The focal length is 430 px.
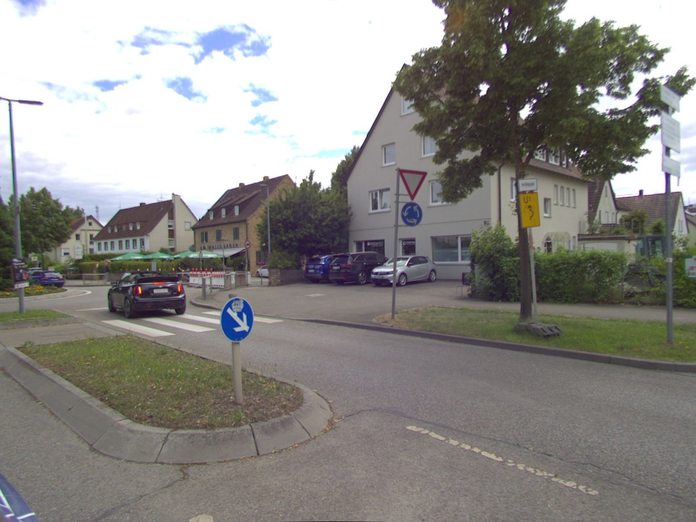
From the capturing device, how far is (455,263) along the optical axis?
23691mm

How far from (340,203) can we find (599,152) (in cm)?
2086

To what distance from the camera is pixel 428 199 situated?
2487 centimetres

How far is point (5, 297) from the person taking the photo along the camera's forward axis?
20.8 meters

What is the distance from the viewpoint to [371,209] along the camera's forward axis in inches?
1111

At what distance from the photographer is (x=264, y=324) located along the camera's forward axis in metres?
10.8

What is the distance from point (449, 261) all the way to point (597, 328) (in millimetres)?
15941

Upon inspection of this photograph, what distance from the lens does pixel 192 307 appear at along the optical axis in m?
15.6

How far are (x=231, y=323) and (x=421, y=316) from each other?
15.8 ft

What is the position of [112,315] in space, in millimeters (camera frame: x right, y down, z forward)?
(-7489, 1663, 13554)

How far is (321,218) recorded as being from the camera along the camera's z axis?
26952 mm

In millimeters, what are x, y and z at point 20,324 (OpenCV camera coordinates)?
(-8378, 1580, 10877)

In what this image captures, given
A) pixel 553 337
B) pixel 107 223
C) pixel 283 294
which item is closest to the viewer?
pixel 553 337

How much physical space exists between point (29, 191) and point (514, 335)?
55.4 metres

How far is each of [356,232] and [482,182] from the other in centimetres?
1871

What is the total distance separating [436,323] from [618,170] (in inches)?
199

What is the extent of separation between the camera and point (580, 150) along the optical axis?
936 cm

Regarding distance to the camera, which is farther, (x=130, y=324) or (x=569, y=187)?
(x=569, y=187)

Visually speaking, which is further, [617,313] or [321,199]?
[321,199]

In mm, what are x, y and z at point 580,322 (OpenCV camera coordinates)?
(4655, 1209, 8865)

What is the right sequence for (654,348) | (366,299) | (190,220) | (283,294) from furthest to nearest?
1. (190,220)
2. (283,294)
3. (366,299)
4. (654,348)

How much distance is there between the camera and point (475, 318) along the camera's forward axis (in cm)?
981

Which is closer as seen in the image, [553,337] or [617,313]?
[553,337]
